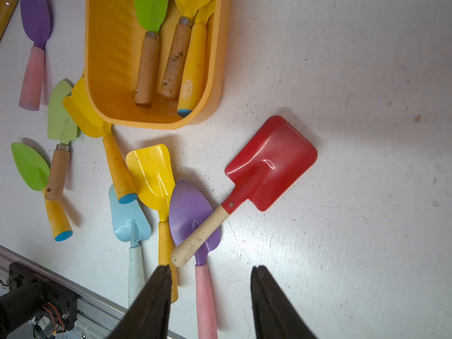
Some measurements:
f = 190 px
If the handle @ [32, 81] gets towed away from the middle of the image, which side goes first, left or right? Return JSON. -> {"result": "left"}
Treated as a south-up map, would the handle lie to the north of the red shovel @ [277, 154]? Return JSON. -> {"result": "no"}
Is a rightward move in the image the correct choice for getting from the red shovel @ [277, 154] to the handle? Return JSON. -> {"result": "no"}
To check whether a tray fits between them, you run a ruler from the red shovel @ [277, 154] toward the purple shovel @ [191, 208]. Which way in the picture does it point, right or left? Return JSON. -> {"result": "left"}
